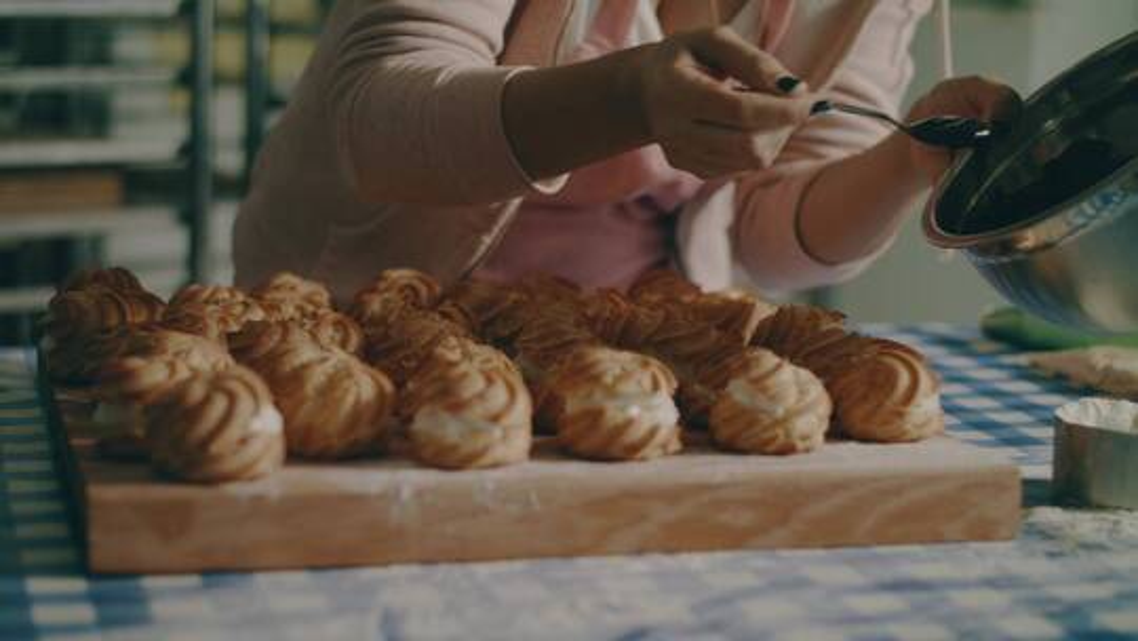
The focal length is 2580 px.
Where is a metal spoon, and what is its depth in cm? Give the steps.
Location: (924, 127)
Opposite edges: (814, 106), (987, 138)
Size in the image = sqrt((987 - 814)**2 + (138 - 106)**2) = 176 px
Real size ~ 10.5 cm
Distance from the camera = focal length * real size / size in the image = 2580 * 10.5 / 176 = 153.9 cm
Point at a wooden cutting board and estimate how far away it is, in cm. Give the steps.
Location: (534, 504)
Opposite edges: (79, 513), (1014, 496)
Size in the image = sqrt((1014 - 79)**2 + (513 - 496)**2) = 935 px
Real size ~ 49.1 cm
Distance from the camera = focal length * real size / size in the image = 2580 * 49.1 / 935 = 135.5 cm
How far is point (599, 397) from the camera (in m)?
1.390
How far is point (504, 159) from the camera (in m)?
1.558
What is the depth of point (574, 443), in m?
1.391
